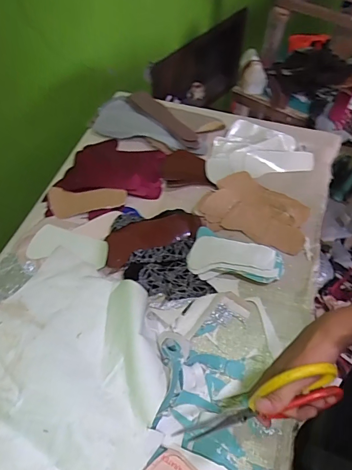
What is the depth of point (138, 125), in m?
0.905
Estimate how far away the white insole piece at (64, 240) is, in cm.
70.6
